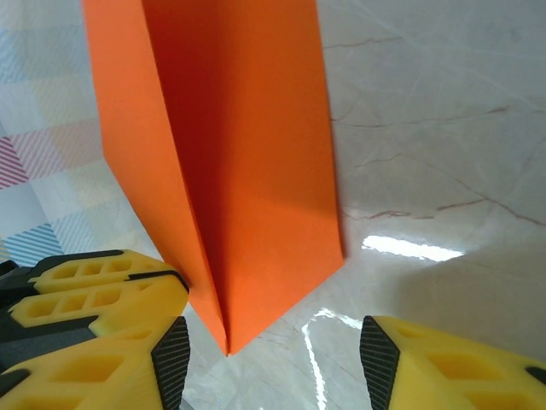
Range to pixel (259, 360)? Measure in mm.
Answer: Approx. 175 millimeters
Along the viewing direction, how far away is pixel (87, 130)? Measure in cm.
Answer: Approx. 23.6 centimeters
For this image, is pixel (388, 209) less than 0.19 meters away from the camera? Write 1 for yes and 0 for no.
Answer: 1
